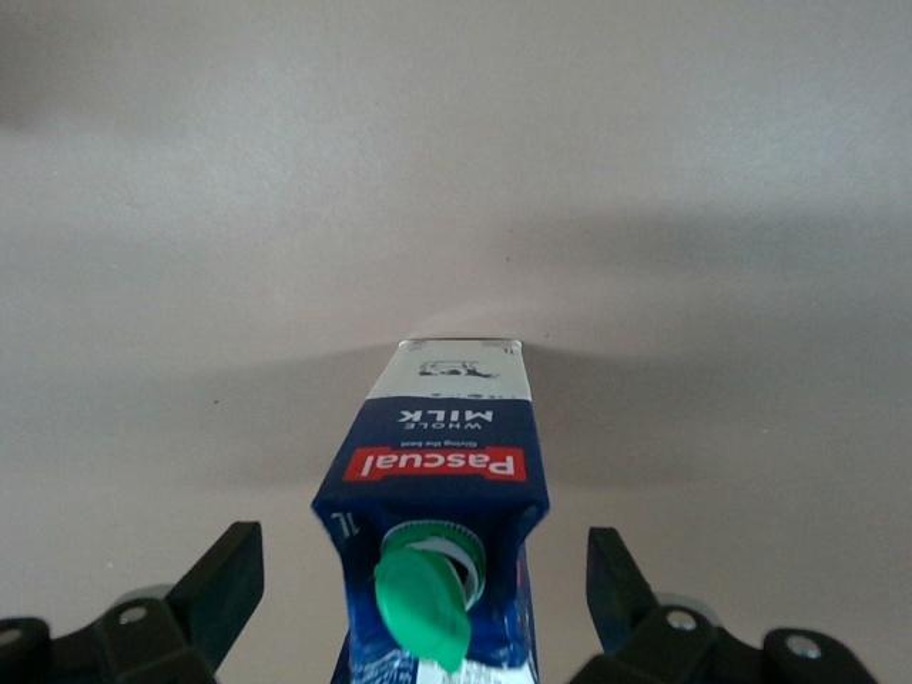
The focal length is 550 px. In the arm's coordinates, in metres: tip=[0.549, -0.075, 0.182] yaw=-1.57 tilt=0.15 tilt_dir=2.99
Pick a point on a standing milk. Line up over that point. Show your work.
Standing milk: at (435, 547)
Where the gripper would land: (425, 556)
Offset right in the image ≈ 0.004 m
Offset up in the image ≈ 0.009 m
Image right, in the arm's axes = (cos(yaw), sin(yaw)) = (cos(-1.57), sin(-1.57)) = (0.001, -1.000)
Image up, in the arm's axes = (-sin(yaw), cos(yaw)) = (1.000, 0.001)
Move = offset right × image right + offset up × image up = 0.004 × (0.001, -1.000) + 0.009 × (1.000, 0.001) = (0.009, -0.004) m
Goal = tip + move = (0.549, -0.075) + (0.009, -0.004) = (0.558, -0.079) m
Distance to move = √(0.009² + (-0.004)²) = 0.010 m
Lined up already (within 0.02 m)? 0.010 < 0.02, so yes
